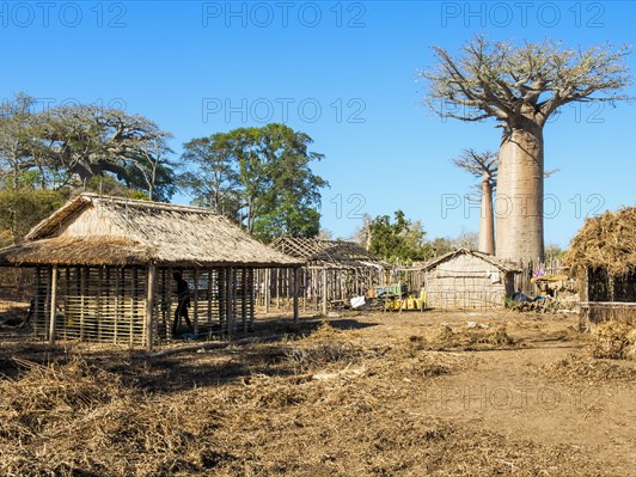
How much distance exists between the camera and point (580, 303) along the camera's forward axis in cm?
1504

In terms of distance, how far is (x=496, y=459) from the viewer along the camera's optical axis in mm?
6161

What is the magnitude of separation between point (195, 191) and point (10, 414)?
127 feet

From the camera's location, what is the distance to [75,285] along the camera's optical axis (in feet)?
51.0

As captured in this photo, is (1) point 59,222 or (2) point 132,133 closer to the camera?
(1) point 59,222

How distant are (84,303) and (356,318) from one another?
30.5 feet

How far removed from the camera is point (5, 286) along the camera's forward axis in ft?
86.7

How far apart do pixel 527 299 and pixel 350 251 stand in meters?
8.43

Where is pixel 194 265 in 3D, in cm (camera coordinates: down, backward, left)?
(59, -1419, 267)

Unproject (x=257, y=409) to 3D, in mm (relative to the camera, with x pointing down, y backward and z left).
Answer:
(2130, -8181, 752)

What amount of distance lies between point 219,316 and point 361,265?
477 inches

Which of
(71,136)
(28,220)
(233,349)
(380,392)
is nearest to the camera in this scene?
(380,392)

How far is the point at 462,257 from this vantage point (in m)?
25.9

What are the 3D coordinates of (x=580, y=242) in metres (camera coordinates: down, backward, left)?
(0.08, -15.11, -6.05)

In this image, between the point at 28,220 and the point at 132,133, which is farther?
the point at 132,133

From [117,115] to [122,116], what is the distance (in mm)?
328

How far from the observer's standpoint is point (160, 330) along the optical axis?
15.2 m

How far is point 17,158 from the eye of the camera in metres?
38.6

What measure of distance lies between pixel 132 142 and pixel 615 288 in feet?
111

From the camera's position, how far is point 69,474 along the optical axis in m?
5.48

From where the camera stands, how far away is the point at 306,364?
11.0 metres

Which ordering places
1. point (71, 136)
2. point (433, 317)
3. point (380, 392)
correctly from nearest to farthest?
point (380, 392) < point (433, 317) < point (71, 136)
